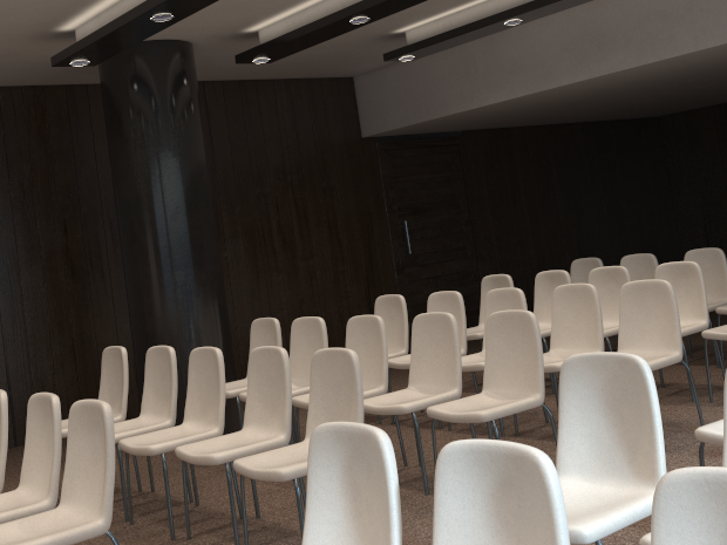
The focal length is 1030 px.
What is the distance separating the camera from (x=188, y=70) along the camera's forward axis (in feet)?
26.7

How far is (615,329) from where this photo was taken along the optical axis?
7759 millimetres

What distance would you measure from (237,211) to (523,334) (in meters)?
5.32

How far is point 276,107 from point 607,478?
7703 millimetres

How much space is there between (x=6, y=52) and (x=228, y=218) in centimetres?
327

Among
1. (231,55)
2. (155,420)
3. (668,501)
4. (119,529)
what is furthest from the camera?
(231,55)

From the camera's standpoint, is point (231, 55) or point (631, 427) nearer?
point (631, 427)

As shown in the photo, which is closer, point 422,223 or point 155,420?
point 155,420

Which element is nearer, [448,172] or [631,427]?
[631,427]

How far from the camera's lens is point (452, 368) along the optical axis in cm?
598

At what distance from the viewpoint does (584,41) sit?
352 inches

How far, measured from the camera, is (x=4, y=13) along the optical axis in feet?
21.1

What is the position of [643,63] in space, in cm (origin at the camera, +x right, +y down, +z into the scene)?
(230, -173, 853)

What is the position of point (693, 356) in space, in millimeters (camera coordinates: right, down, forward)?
(2761, 684, 9040)

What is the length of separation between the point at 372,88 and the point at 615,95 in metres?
2.55

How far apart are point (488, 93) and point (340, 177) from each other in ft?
6.84

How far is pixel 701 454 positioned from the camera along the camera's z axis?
14.2ft

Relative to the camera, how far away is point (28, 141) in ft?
29.6

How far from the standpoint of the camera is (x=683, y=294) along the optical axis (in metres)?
7.63

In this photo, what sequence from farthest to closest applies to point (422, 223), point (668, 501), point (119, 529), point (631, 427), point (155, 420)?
point (422, 223)
point (155, 420)
point (119, 529)
point (631, 427)
point (668, 501)

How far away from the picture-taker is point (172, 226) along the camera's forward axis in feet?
26.1

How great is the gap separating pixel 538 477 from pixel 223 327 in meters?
6.07

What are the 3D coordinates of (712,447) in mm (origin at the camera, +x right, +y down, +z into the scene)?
(1888, 931, 5922)
